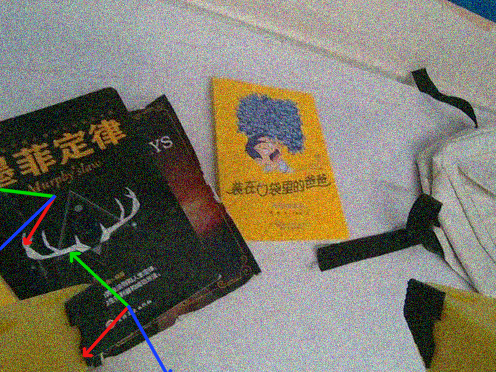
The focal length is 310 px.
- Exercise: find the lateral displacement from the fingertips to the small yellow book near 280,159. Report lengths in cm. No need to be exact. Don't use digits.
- Three centimetres to the right.
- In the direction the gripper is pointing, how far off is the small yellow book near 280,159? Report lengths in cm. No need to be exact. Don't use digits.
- Twenty-seven centimetres.
